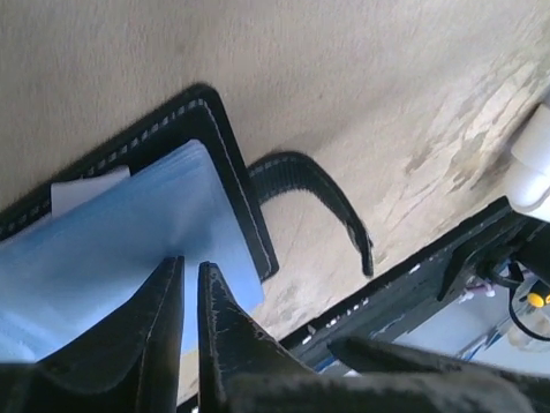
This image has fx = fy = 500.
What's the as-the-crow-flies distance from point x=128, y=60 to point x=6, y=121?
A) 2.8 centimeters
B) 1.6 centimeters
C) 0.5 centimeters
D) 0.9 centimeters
A
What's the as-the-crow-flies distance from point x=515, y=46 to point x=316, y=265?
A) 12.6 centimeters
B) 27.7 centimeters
A
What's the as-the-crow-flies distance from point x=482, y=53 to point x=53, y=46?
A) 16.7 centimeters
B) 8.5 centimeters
A
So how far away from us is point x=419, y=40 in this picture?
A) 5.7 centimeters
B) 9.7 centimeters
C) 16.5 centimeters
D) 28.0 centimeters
C
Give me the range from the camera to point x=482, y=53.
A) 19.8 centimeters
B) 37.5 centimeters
A
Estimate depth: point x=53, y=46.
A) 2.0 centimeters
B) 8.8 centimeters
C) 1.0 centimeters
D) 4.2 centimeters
B
